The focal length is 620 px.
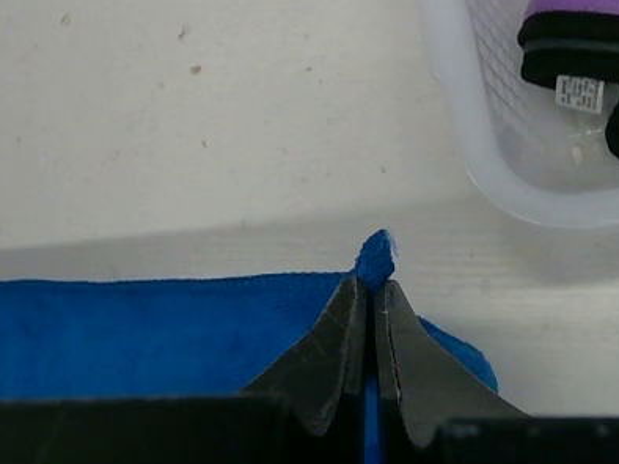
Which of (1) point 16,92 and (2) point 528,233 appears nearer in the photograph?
(2) point 528,233

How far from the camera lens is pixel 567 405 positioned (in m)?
0.269

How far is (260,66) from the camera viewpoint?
357 millimetres

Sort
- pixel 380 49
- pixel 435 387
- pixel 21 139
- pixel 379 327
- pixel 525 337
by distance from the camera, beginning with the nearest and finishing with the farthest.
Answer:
pixel 435 387 < pixel 379 327 < pixel 525 337 < pixel 380 49 < pixel 21 139

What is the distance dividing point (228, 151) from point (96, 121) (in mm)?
94

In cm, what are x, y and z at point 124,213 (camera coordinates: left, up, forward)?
(10.6, 1.1, 37.2)

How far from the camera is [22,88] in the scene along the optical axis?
416 mm

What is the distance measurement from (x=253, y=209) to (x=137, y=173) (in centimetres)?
8.0

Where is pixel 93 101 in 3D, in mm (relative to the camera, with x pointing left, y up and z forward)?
(132, 81, 394)

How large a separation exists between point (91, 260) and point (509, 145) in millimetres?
258

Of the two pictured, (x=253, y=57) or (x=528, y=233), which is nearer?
(x=528, y=233)

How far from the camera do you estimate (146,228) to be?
364 mm

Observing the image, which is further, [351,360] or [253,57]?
[253,57]

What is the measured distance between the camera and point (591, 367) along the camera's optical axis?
0.268 metres

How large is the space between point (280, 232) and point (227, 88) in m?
0.092

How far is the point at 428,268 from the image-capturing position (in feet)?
0.993

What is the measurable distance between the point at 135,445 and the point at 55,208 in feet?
1.262

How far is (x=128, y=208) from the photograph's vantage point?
371mm

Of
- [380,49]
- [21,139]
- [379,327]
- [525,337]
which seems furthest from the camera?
[21,139]

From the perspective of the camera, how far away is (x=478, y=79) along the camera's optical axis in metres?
0.205

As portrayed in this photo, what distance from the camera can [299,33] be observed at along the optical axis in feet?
1.152

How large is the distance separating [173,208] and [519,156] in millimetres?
210

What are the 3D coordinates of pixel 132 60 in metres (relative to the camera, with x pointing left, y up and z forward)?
(0.107, 0.105, 0.389)
